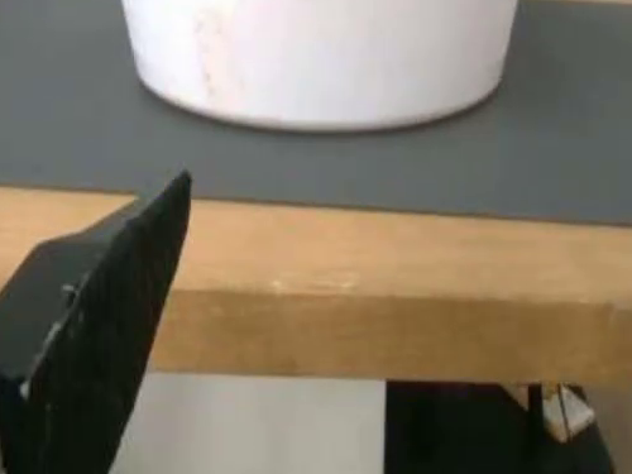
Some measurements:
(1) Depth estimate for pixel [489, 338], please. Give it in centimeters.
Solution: From the viewpoint of this photo, pixel [489, 338] is 17.6 centimeters away.
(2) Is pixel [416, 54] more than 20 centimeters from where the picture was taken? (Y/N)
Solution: Y.
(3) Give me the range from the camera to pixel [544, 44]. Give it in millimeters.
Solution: From the viewpoint of this photo, pixel [544, 44] is 399 millimeters away.
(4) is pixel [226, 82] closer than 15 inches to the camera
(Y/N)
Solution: Y.
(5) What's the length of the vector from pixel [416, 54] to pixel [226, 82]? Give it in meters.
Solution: The 3D distance between pixel [416, 54] and pixel [226, 82] comes to 0.078 meters.
